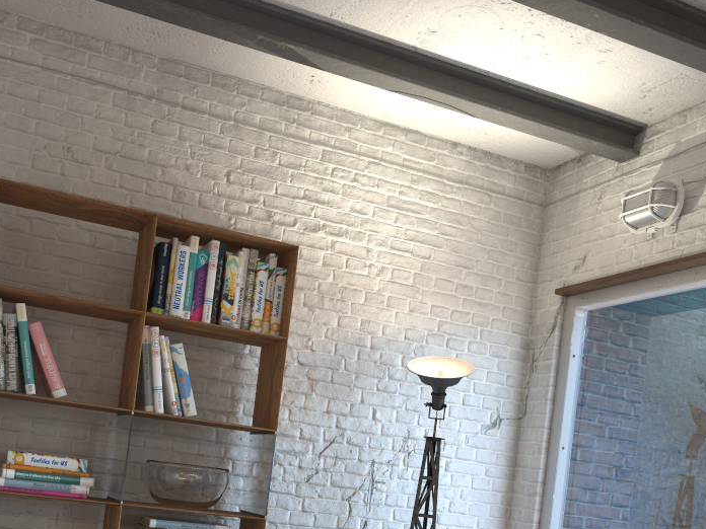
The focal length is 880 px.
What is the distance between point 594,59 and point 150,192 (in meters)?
2.05

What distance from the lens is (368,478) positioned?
4.54 meters

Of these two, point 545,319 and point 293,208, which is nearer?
point 293,208

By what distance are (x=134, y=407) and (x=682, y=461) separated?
253 cm

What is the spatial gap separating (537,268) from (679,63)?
1.44 meters

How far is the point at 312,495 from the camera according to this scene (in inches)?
173

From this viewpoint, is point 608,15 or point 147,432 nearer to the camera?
point 608,15

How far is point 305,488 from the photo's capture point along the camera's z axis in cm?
438

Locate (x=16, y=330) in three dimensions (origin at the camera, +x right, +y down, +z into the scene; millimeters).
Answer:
(-1400, 265, 3654)

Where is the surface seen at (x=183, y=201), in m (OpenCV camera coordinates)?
(-0.82, -0.30, 4.39)

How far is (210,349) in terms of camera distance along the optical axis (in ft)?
14.1

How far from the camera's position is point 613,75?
13.9ft

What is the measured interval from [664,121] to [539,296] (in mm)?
1099

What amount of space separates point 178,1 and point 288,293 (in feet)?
4.14

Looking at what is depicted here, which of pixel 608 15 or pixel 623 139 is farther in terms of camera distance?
pixel 623 139

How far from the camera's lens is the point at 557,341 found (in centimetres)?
489

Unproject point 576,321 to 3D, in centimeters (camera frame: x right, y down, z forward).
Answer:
(119, 31, 485)

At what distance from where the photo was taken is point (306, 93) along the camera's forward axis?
15.5ft

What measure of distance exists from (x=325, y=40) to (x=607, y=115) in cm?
146

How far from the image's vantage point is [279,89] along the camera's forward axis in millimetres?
4707

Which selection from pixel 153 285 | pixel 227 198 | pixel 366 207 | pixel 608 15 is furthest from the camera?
pixel 366 207

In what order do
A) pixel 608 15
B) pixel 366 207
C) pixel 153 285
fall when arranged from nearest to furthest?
pixel 608 15
pixel 153 285
pixel 366 207

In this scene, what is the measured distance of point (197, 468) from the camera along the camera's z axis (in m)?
3.78
